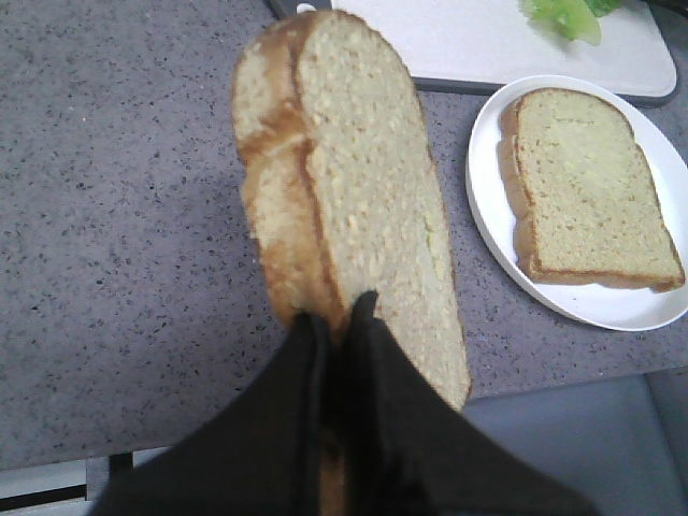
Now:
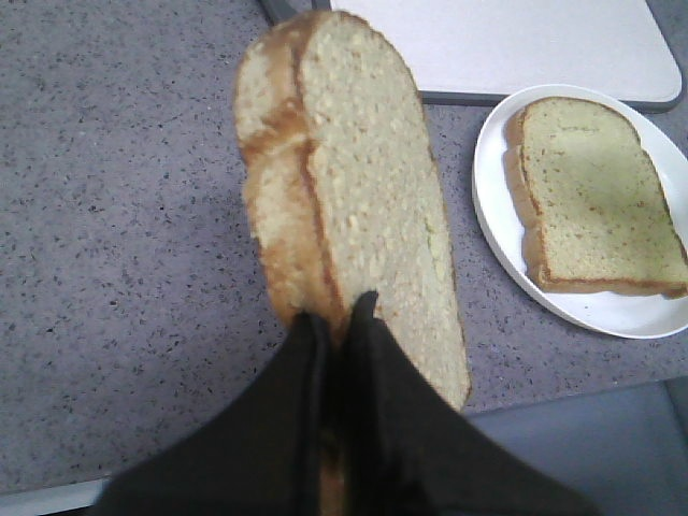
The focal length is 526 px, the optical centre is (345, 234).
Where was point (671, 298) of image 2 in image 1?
[658, 291]
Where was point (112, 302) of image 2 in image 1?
[99, 281]
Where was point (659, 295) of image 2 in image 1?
[647, 288]
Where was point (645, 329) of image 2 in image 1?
[632, 322]
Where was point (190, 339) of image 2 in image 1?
[178, 320]
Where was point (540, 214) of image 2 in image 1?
[532, 205]
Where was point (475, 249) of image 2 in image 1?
[467, 239]
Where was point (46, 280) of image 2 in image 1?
[32, 256]
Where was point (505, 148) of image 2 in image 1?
[500, 138]
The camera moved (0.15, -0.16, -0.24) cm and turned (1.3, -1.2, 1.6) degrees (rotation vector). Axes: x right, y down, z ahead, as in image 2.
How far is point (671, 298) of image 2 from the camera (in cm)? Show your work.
Same point in image 1: (658, 291)
Lens distortion: small
Corrected for the turn = (658, 291) rotated by (-1.3, 1.2, -1.6) degrees = (676, 295)
Disparity in x = 676 - 671 = 5 px, too small to triangulate
Depth ≈ 34.1 cm
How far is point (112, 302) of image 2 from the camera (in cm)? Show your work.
Same point in image 1: (99, 281)
Lens distortion: small
Corrected for the turn = (99, 281) rotated by (-1.3, 1.2, -1.6) degrees = (113, 299)
Disparity in y = 299 - 302 = -3 px, too small to triangulate
Depth ≈ 25.7 cm
